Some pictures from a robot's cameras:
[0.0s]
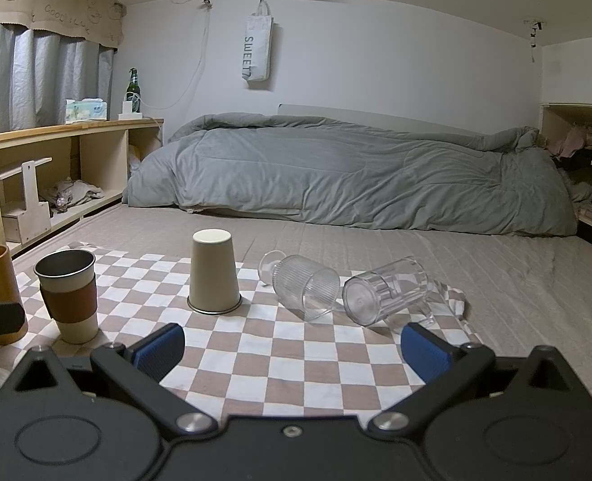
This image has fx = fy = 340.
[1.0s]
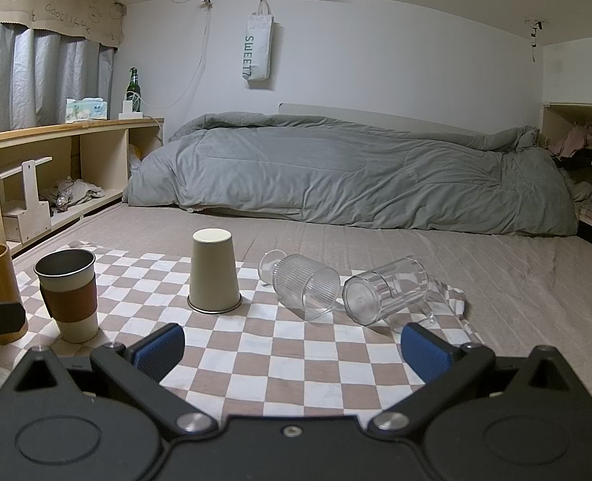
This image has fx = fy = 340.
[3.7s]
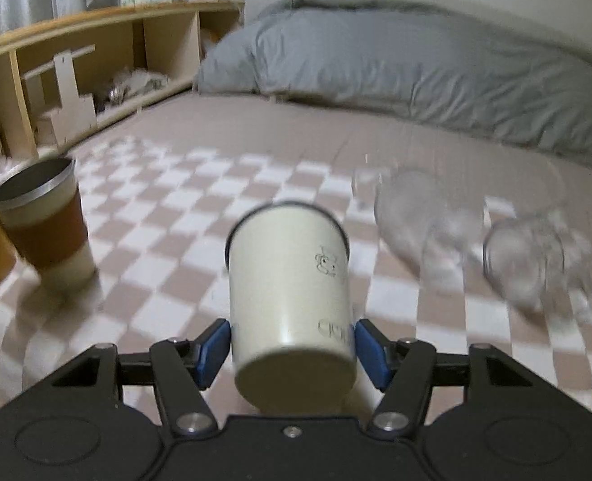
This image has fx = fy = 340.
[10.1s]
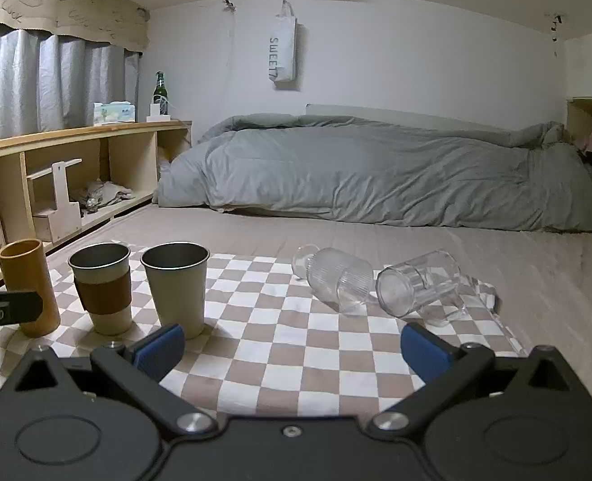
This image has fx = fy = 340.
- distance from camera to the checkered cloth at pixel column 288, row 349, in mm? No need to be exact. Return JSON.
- {"answer_mm": 382}
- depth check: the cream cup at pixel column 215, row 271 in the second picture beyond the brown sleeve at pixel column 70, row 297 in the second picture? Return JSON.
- {"answer": true}
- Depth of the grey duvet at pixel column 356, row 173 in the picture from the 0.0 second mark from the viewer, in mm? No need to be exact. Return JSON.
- {"answer_mm": 1199}
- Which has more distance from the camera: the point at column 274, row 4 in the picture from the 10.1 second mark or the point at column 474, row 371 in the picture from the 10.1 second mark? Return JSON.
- {"answer": "point at column 274, row 4 in the picture from the 10.1 second mark"}
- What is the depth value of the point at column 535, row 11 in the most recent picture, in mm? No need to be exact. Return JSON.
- {"answer_mm": 949}
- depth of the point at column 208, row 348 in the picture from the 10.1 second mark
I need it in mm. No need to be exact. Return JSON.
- {"answer_mm": 377}
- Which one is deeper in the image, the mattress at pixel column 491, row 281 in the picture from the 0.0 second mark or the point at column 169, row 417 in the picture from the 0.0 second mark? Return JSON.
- {"answer": "mattress at pixel column 491, row 281 in the picture from the 0.0 second mark"}
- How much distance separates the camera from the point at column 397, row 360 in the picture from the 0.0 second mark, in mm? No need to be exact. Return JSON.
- {"answer_mm": 383}
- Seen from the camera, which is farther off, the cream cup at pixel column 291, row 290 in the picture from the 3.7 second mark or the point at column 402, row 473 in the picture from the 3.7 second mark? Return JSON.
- {"answer": "cream cup at pixel column 291, row 290 in the picture from the 3.7 second mark"}
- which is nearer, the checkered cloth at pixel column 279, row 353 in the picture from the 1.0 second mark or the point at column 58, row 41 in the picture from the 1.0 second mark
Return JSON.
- {"answer": "checkered cloth at pixel column 279, row 353 in the picture from the 1.0 second mark"}
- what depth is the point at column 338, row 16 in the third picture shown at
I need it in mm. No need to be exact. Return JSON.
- {"answer_mm": 917}
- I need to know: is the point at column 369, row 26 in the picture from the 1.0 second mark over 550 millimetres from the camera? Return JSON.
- {"answer": true}
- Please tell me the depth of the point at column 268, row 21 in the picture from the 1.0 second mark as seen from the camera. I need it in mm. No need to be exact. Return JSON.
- {"answer_mm": 1232}
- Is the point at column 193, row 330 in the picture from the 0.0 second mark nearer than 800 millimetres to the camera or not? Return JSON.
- {"answer": true}
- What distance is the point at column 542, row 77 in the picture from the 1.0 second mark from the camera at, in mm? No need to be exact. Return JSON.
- {"answer_mm": 1293}
